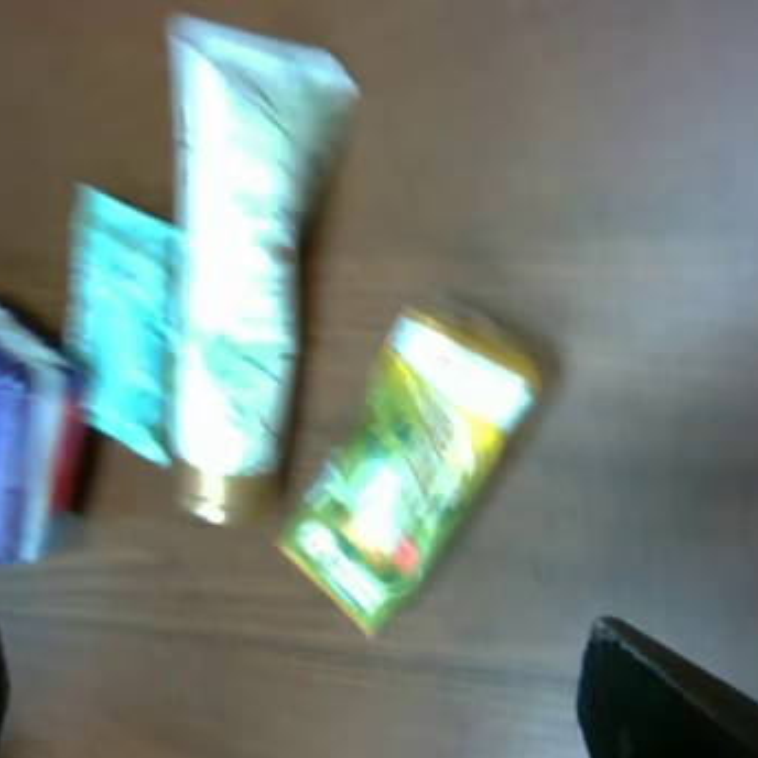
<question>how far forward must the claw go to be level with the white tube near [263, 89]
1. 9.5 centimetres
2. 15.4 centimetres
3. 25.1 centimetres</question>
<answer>3.</answer>
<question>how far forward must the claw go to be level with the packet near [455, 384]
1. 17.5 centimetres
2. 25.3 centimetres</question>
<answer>1.</answer>
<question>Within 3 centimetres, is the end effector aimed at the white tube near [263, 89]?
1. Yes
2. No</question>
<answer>2.</answer>
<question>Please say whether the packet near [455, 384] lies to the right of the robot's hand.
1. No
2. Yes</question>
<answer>2.</answer>
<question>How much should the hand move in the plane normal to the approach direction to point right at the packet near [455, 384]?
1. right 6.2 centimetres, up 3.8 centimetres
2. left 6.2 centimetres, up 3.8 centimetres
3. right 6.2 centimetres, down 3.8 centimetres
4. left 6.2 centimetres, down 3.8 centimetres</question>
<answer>3.</answer>
